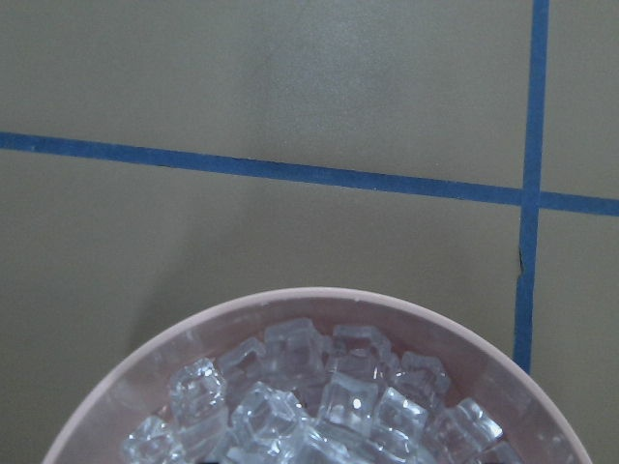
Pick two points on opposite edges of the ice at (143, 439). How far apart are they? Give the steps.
Physical span ≈ 2.1 cm
Edges: (126, 439), (177, 439)
Span in pixels = 177 - 126 = 51 px
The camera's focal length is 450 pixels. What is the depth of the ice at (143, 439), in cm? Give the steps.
Distance from the camera = focal length · physical span / span in pixels = 450 · 2.1 / 51 = 18.5 cm
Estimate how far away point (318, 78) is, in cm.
26.6
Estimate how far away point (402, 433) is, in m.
0.191
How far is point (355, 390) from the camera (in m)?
0.191
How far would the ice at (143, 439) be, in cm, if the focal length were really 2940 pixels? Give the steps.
Distance from the camera = focal length · physical span / span in pixels = 2940 · 2.1 / 51 = 121.1 cm
